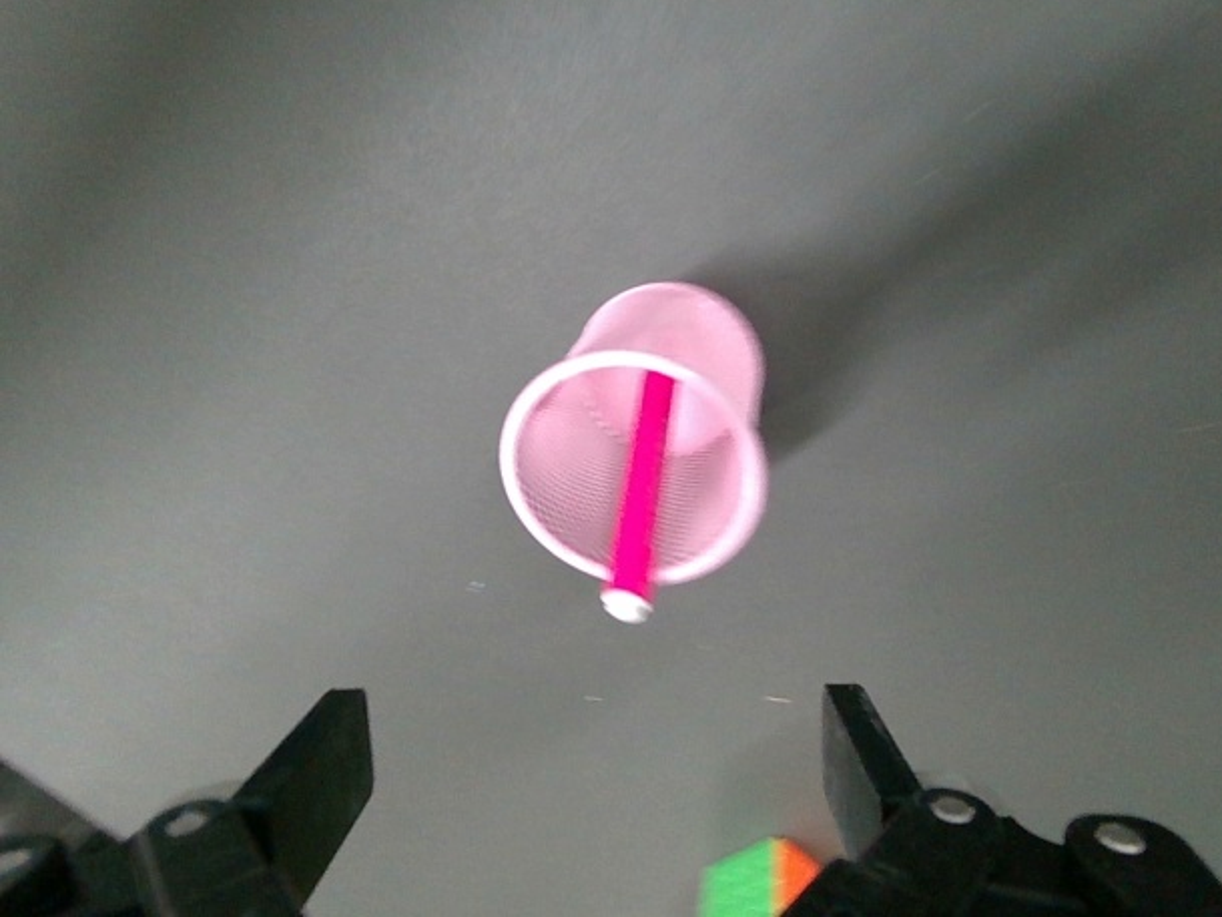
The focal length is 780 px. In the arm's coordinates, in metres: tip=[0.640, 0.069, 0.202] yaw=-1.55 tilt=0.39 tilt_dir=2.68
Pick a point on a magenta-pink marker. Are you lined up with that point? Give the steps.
Magenta-pink marker: pixel (643, 490)
Going straight down, the gripper lands at: (709, 393)
Gap right in the image ≈ -0.014 m
Gap up in the image ≈ -0.006 m
Image right, in the arm's axes = (cos(yaw), sin(yaw)) = (cos(-1.55), sin(-1.55)) = (0.021, -1.000)
Image up, in the arm's axes = (-sin(yaw), cos(yaw)) = (1.000, 0.021)
Move = gap right · image right + gap up · image up = -0.014 · (0.021, -1.000) + (-0.006) · (1.000, 0.021) = (-0.006, 0.014) m
Goal = tip + move = (0.640, 0.069) + (-0.006, 0.014) = (0.634, 0.083) m
Length of the move = √((-0.006)² + 0.014²) = 0.015 m
Lined up (within 0.02 m)? 0.015 < 0.02, so yes
